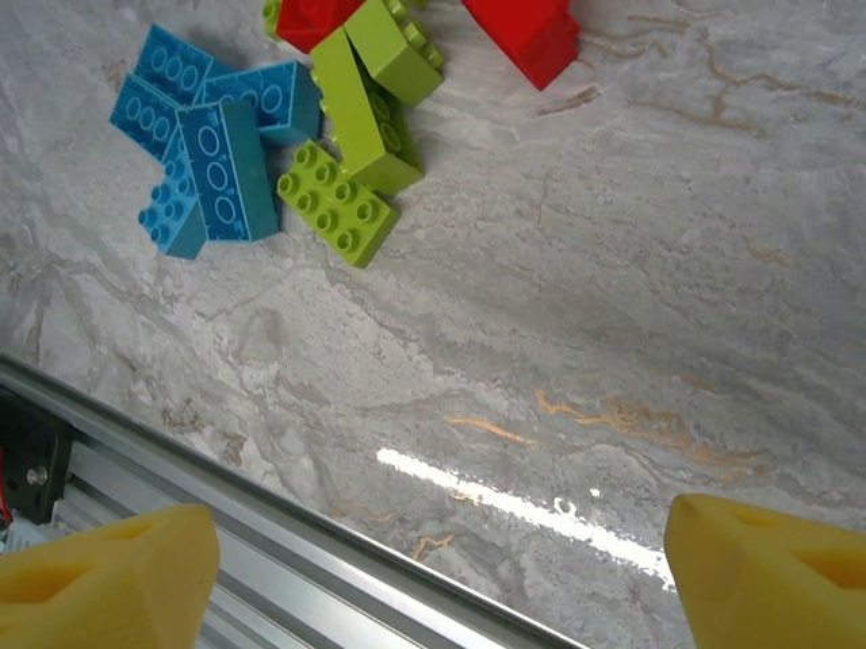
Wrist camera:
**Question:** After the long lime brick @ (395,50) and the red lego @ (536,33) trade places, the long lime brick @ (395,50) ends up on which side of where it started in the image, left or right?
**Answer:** right

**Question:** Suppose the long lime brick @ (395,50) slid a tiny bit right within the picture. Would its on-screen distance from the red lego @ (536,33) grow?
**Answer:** no

